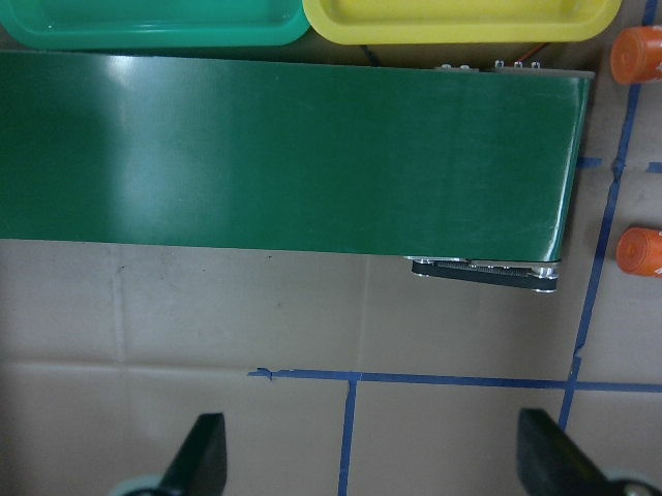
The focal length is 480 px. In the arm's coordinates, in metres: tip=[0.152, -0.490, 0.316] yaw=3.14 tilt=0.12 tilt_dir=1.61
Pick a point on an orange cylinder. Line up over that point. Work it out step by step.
Orange cylinder: at (637, 45)
Spot straight below the gripper: (346, 256)
Error right in the picture: about 0.247 m
Error up in the picture: about 0.168 m
Picture right, in the arm's axes = (cos(yaw), sin(yaw)) = (cos(3.14), sin(3.14)) = (-1.000, 0.002)
Picture up, in the arm's axes = (-sin(yaw), cos(yaw)) = (-0.002, -1.000)
Move = error right * picture right + error up * picture up = 0.247 * (-1.000, 0.002) + 0.168 * (-0.002, -1.000) = (-0.247, -0.168) m
Goal = tip + move = (0.152, -0.490) + (-0.247, -0.168) = (-0.095, -0.658) m
Length of the move = sqrt((-0.247)^2 + (-0.168)^2) = 0.299 m
Lined up to begin with (within 0.02 m)? 0.299 >= 0.02, so no
